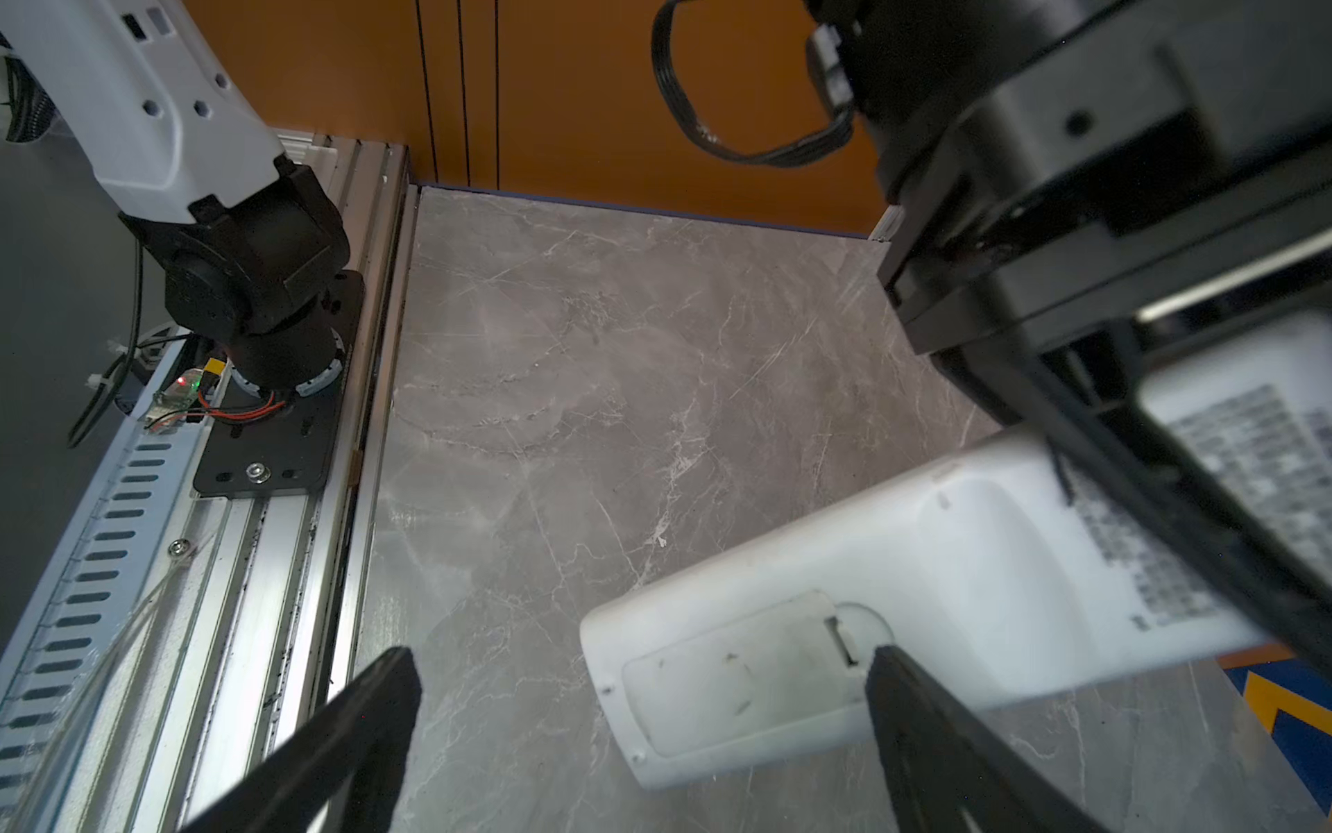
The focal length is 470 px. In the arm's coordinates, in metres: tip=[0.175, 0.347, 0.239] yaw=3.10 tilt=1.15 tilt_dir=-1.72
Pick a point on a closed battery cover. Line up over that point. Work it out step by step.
Closed battery cover: pixel (736, 677)
Going straight down, the gripper lands at: (607, 701)
Error right in the image ≈ 0.027 m
Error up in the image ≈ 0.002 m
Image right, in the arm's axes = (cos(yaw), sin(yaw)) = (cos(3.10), sin(3.10)) = (-0.999, 0.042)
Image up, in the arm's axes = (-sin(yaw), cos(yaw)) = (-0.042, -0.999)
Move = error right × image right + error up × image up = 0.027 × (-0.999, 0.042) + 0.002 × (-0.042, -0.999) = (-0.027, -0.001) m
Goal = tip + move = (0.175, 0.347) + (-0.027, -0.001) = (0.148, 0.346) m
Distance to move = √((-0.027)² + (-0.001)²) = 0.027 m
Already lined up (within 0.02 m)? 0.027 ≥ 0.02, so no
